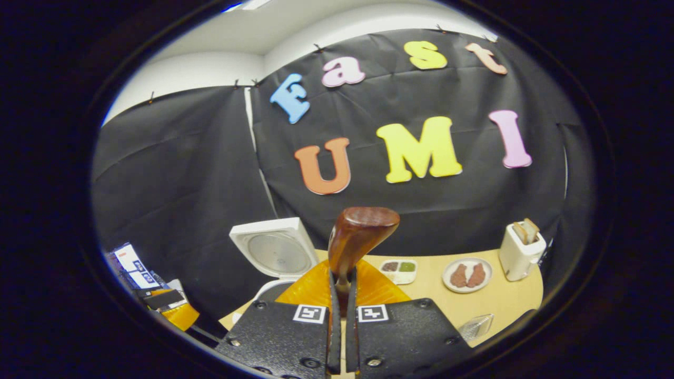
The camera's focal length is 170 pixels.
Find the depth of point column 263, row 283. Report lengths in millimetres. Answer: 1019
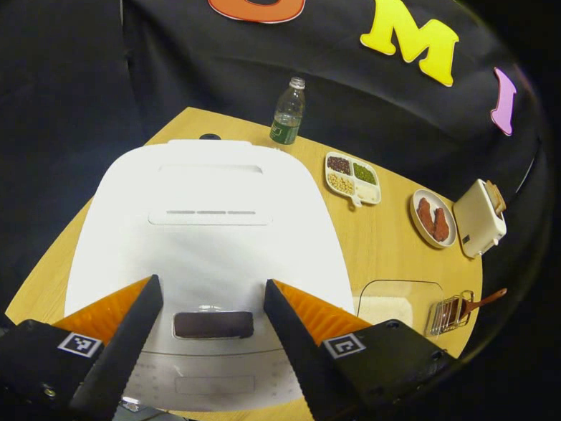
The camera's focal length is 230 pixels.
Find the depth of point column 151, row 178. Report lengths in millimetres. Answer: 188
